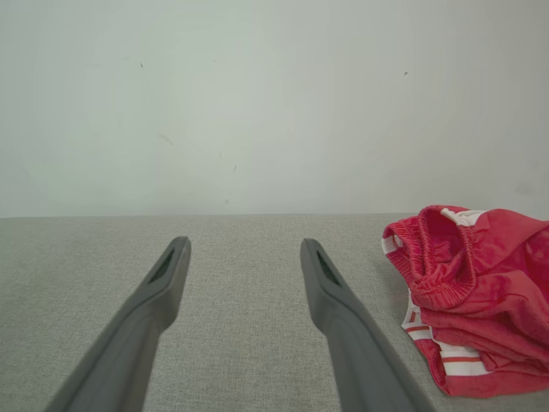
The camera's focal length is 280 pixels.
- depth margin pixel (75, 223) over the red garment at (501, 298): 24 centimetres
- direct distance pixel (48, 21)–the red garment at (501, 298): 85 centimetres
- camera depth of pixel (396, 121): 64 centimetres
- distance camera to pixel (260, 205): 74 centimetres
